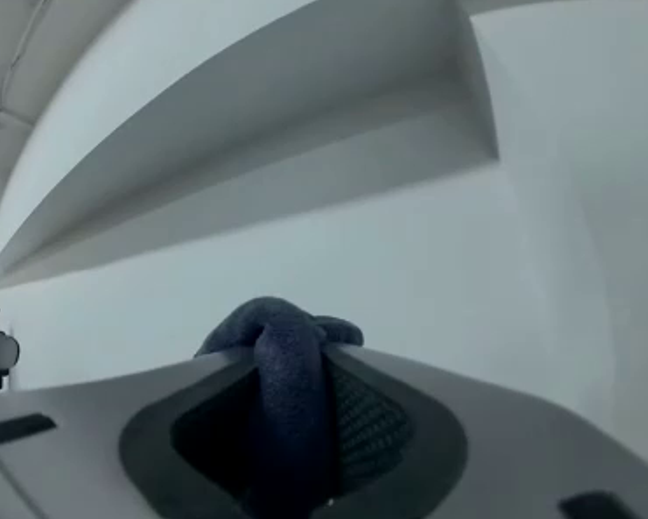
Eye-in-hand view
Input: Need to know the nearer one: the cloth located at (286, 405) or the point at (408, 46).
Output: the cloth located at (286, 405)
Input: distance camera the point at (167, 181)
Measure in centimetres.
Output: around 49.2 cm
Input: how much deeper in the frame is the point at (169, 274) than the point at (494, 279)
Measure in centimetres.
Output: around 19.2 cm
Input: Tell me if the point at (302, 330) is beyond 6 cm from the camera. Return a boolean.
Output: true
